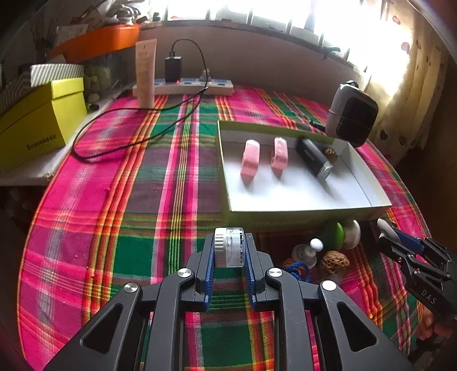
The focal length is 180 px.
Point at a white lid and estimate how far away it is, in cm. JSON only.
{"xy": [219, 247], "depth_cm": 10.1}
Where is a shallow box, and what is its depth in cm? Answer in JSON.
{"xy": [303, 212], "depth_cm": 14.2}
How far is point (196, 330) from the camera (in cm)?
10.2
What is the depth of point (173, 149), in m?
0.225
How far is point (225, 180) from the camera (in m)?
0.151
